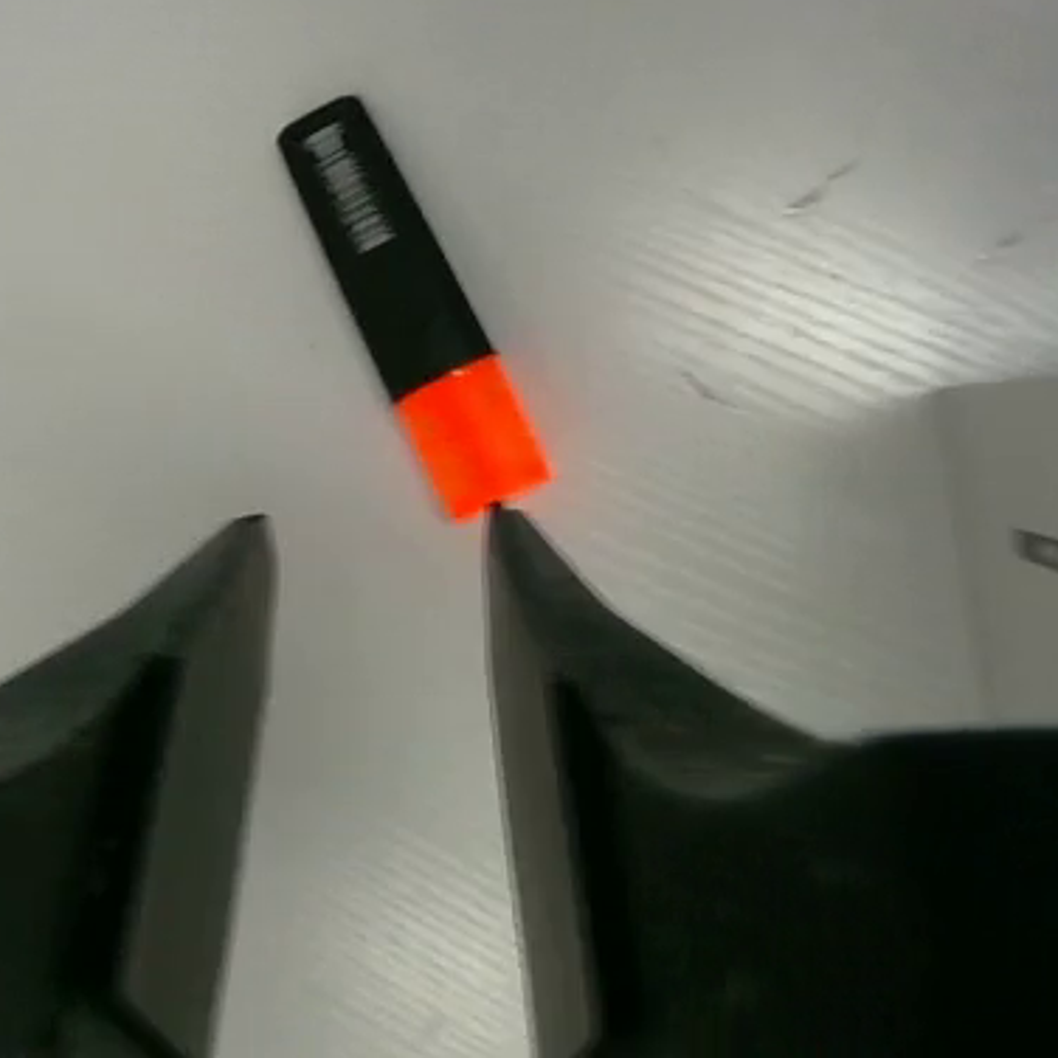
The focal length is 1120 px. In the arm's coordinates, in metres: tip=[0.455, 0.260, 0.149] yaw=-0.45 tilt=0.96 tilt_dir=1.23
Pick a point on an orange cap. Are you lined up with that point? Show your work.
Orange cap: at (471, 431)
Going straight down, the gripper lands at: (467, 511)
Error right in the picture ≈ 0.001 m
Error up in the picture ≈ 0.018 m
Picture right, in the arm's axes = (cos(yaw), sin(yaw)) = (cos(-0.45), sin(-0.45)) = (0.900, -0.435)
Picture up, in the arm's axes = (-sin(yaw), cos(yaw)) = (0.435, 0.900)
Move = error right · picture right + error up · picture up = 0.001 · (0.900, -0.435) + 0.018 · (0.435, 0.900) = (0.009, 0.016) m
New position = tip + move = (0.455, 0.260) + (0.009, 0.016) = (0.464, 0.276) m
Length of the move = √(0.009² + 0.016²) = 0.018 m
Lined up (within 0.02 m)? 0.018 < 0.02, so yes
